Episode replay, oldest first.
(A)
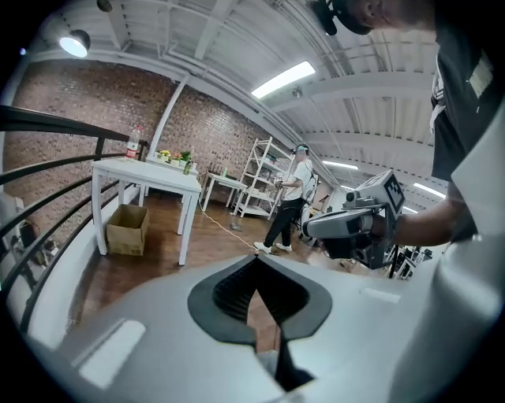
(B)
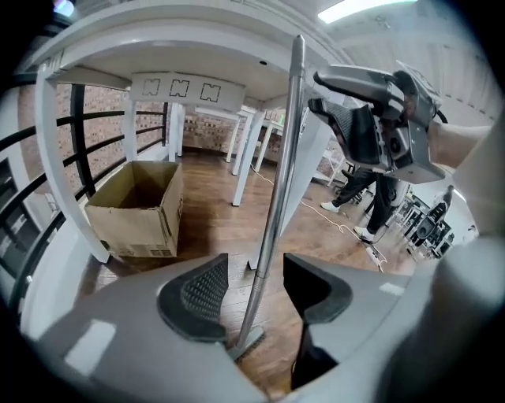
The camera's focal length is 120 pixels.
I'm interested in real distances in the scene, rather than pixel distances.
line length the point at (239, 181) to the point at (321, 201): 130 cm.
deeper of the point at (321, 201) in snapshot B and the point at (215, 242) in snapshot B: The point at (321, 201) in snapshot B.
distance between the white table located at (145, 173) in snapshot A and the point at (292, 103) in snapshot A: 246 cm.
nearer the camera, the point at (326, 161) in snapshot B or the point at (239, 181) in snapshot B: The point at (239, 181) in snapshot B.
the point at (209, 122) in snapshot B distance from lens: 157 cm.
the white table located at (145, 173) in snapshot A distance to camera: 62 cm.
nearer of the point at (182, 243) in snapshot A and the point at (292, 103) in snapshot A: The point at (182, 243) in snapshot A.
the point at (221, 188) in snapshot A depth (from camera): 287 cm.
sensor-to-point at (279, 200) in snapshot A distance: 361 cm.
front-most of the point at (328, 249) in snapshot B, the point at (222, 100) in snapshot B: The point at (222, 100) in snapshot B.
